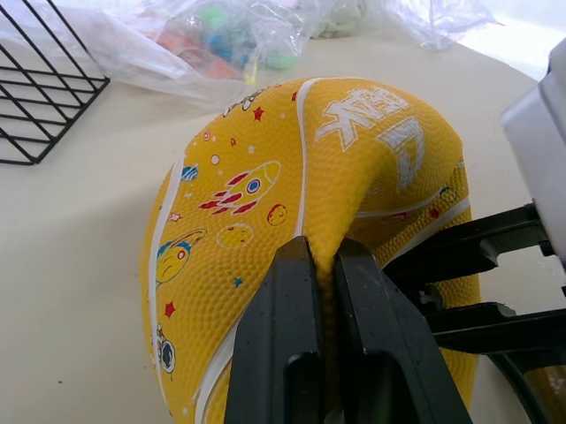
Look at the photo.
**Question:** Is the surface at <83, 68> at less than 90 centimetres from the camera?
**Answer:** yes

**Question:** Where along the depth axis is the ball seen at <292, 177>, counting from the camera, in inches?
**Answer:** around 4.5 inches

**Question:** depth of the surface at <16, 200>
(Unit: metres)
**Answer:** around 0.247 metres

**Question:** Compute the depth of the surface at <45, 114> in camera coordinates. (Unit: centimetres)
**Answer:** around 31.6 centimetres

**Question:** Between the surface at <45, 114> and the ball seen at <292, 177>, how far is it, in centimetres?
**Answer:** around 30.9 centimetres

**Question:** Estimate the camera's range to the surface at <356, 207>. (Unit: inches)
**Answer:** around 3.4 inches

